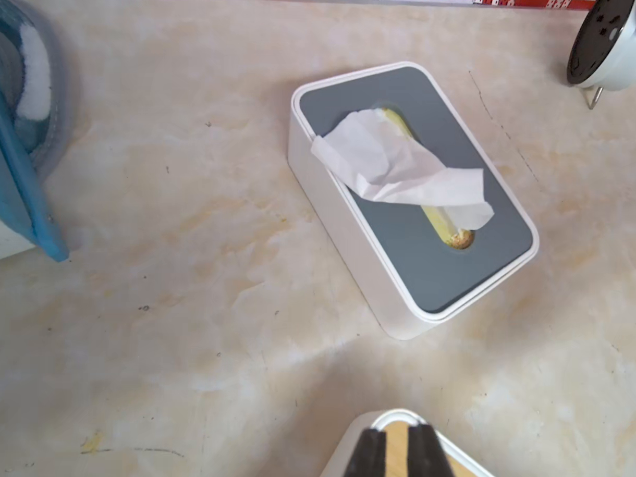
Can you tell me which is farther away, the surface at (488, 109) or the surface at (298, 210)?
surface at (488, 109)
What distance is the surface at (156, 15) from the camera at (inches)?
13.4
Taking depth into account, what's the distance between the surface at (298, 210) and the surface at (488, 109) (inches)?
9.6
camera to the surface at (185, 134) distance pls
[inches]
11.7
